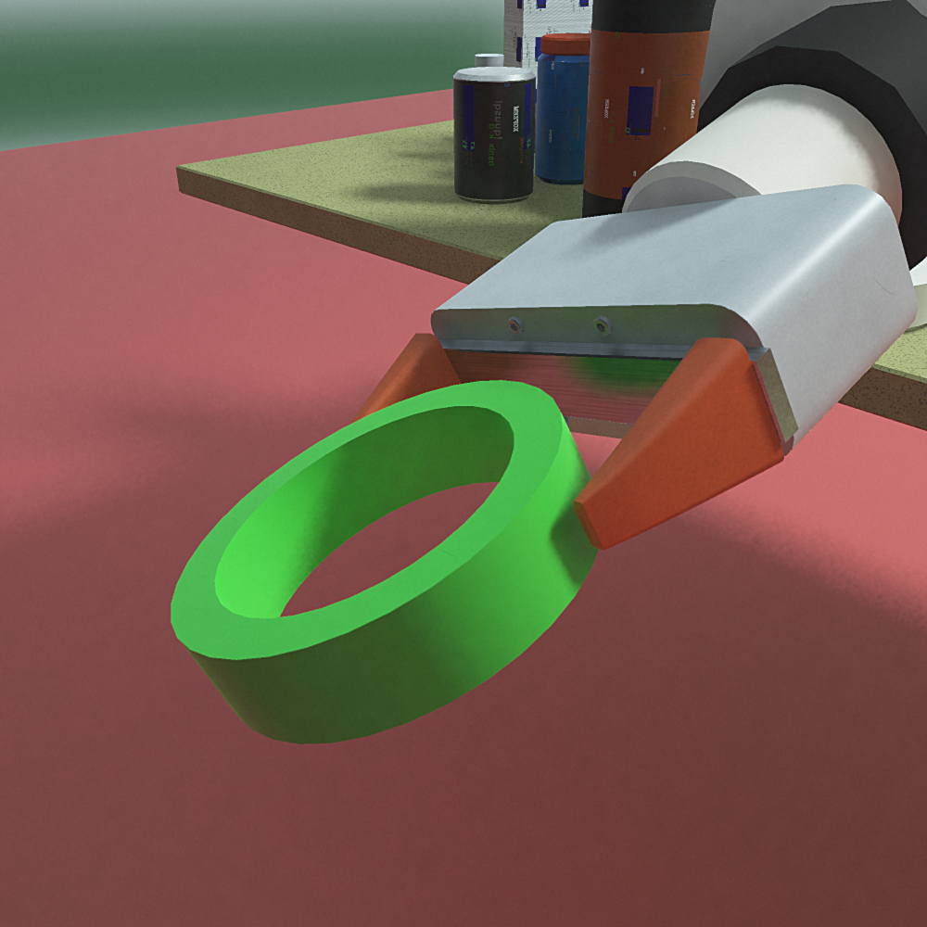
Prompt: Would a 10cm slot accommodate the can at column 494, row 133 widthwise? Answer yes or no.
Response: yes

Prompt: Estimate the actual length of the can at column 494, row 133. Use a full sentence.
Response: Based on the photo, the length of the can at column 494, row 133 is estimated at 11.6cm.

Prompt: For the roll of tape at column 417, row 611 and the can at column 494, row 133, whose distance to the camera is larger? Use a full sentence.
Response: Given the roll of tape at column 417, row 611 and the can at column 494, row 133, the farther one from the lens is the can.

